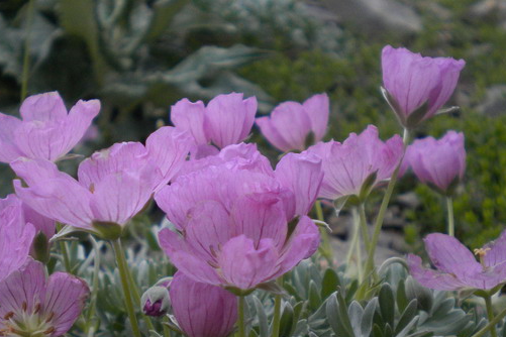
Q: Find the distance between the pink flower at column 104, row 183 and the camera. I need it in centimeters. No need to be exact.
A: It's roughly 23 cm from the lens.
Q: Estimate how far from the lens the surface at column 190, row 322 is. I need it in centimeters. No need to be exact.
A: Depth: 24 cm.
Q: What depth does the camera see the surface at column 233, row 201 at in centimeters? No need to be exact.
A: Depth: 23 cm.
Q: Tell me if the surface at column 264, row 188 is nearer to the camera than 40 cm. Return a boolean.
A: True
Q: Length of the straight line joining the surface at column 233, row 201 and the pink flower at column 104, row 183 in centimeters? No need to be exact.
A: I get 3 cm.
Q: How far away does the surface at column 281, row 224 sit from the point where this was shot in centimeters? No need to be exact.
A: 23 cm or so.
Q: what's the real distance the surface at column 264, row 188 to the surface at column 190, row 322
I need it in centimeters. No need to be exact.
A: Around 4 cm.
